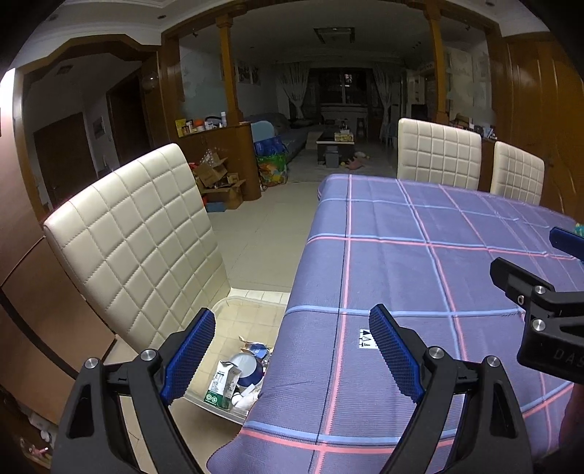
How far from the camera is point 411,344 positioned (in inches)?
2.98

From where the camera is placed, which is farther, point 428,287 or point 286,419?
point 428,287

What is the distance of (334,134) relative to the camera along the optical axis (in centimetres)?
318.1

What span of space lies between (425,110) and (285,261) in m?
3.91

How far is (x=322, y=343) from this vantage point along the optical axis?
241 mm

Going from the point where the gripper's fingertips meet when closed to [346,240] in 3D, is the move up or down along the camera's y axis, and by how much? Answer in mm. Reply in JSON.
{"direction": "up", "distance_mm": 49}

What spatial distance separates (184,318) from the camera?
1.642ft

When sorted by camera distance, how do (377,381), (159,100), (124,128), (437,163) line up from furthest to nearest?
1. (124,128)
2. (159,100)
3. (437,163)
4. (377,381)

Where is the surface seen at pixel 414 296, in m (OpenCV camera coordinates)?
(0.173, 0.068, 0.279)

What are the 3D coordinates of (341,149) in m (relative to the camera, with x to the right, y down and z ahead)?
(0.759, -1.519, 3.168)

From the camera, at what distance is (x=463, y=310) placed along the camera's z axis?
0.24 metres

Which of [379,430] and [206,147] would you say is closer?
[379,430]

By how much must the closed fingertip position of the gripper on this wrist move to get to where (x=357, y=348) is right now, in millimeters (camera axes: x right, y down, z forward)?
(74, 79, 99)

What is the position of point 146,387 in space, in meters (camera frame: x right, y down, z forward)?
(-0.048, 0.046, 0.051)

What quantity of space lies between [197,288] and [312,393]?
46.3 centimetres

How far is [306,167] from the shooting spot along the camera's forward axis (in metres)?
3.31

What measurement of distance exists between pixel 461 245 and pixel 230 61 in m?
2.43

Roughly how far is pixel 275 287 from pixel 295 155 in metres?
3.13

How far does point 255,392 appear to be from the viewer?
42.4cm

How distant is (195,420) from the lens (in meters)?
0.71

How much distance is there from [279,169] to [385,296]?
2644 millimetres

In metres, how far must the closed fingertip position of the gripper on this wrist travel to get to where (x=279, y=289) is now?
1.27

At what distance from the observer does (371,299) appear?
0.936 feet

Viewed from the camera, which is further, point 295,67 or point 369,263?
point 295,67

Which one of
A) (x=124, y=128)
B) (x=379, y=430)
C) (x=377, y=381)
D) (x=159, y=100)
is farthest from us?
(x=124, y=128)

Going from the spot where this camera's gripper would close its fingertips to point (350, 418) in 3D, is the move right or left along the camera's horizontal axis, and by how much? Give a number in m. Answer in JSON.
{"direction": "right", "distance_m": 0.057}

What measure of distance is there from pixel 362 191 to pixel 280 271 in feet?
3.33
